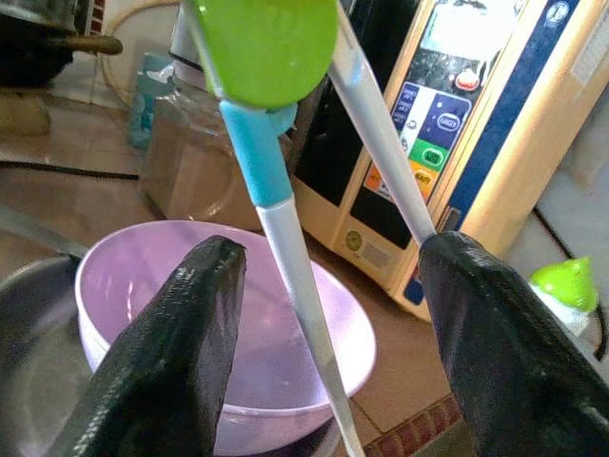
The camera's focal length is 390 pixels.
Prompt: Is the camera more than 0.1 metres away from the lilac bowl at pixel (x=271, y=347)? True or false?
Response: True.

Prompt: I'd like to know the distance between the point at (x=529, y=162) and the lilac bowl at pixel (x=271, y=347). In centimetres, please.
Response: 23.1

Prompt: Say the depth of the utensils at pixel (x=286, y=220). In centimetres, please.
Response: 7.2

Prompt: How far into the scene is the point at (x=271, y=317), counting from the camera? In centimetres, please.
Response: 25.3

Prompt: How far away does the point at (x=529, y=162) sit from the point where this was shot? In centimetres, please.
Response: 28.5

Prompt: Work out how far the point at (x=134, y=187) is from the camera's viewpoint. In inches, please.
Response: 16.7

